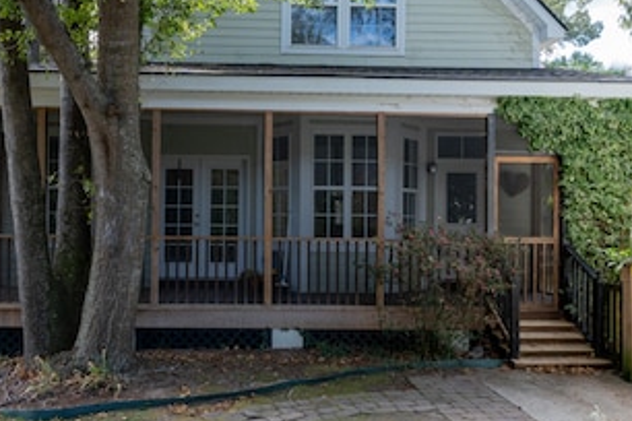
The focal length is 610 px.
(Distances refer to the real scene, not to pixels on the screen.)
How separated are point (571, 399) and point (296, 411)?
10.5 ft

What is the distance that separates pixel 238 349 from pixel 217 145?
4.21 metres

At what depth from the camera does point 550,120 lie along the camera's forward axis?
9.59 m

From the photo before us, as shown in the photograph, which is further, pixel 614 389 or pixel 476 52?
pixel 476 52

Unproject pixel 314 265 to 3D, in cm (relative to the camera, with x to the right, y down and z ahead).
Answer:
(-6, 96, 1077)

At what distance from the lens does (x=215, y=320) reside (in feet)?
28.0

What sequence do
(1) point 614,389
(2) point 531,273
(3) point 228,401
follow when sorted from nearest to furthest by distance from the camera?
1. (3) point 228,401
2. (1) point 614,389
3. (2) point 531,273

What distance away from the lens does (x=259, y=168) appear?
448 inches

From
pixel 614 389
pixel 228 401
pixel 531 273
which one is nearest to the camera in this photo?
pixel 228 401

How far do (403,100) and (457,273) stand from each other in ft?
8.44

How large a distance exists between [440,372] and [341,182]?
400 centimetres

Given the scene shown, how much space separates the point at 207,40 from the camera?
10909 millimetres

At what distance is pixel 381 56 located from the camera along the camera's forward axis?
11192 millimetres

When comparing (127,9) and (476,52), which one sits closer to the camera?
(127,9)

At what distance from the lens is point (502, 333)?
29.1ft

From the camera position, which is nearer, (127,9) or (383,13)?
(127,9)

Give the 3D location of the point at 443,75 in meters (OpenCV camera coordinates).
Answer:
(1.80, -1.97, 9.15)

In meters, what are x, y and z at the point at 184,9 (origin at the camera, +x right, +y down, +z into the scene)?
(-1.78, -2.70, 8.08)

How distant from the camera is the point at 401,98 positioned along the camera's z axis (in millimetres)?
8868

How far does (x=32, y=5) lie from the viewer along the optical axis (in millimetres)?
5855

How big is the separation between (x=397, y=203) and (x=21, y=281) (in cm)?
650

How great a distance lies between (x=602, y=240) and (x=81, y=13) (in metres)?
8.07

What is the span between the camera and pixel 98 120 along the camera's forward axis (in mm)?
6480
